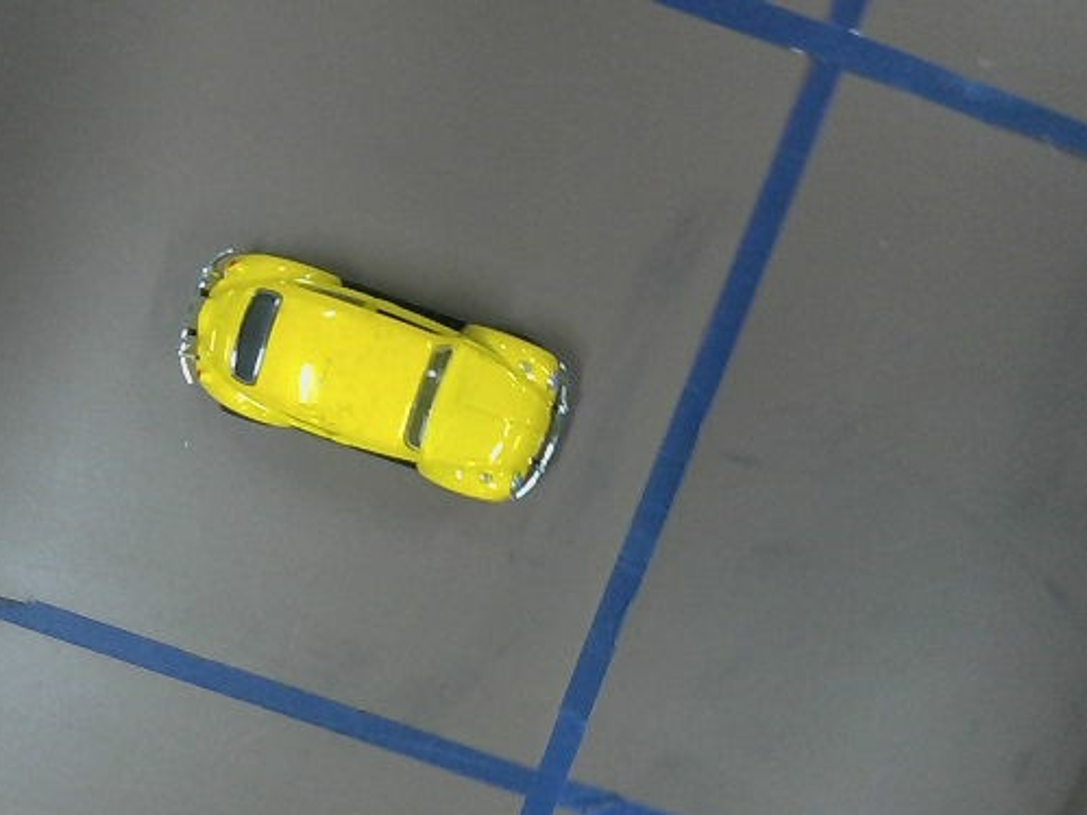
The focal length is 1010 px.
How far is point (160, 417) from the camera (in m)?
0.31
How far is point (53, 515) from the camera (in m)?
0.32
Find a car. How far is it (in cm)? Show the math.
Position in the image: (306, 349)
Edge pixels: (194, 314), (559, 439)
Size in pixels = sqrt((559 - 194)**2 + (439 - 314)**2) = 386 px
True size ~ 11.3 cm
Depth = focal length * true size / size in pixels = 1010 * 11.3 / 386 = 29.6 cm
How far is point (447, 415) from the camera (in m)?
0.29
